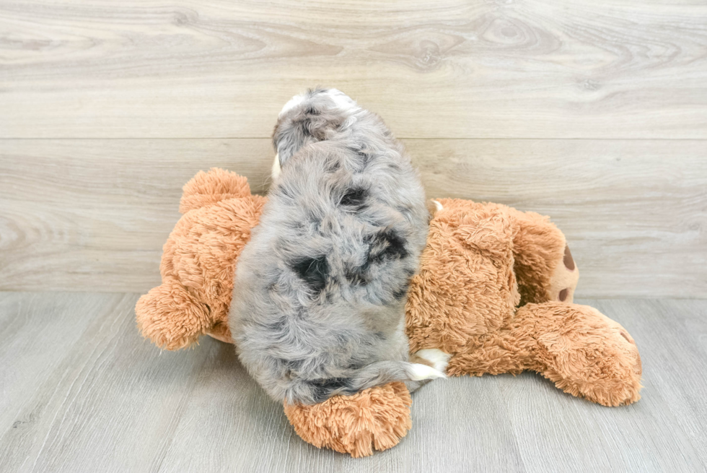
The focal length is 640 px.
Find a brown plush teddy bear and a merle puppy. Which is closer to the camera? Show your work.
Brown plush teddy bear: at (449, 306), depth ≈ 63.7 cm
Merle puppy: at (331, 258), depth ≈ 55.2 cm
Depths: 55.2 < 63.7
Closer: merle puppy
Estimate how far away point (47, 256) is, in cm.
83.3
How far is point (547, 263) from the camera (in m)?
0.682
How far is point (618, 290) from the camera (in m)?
0.821
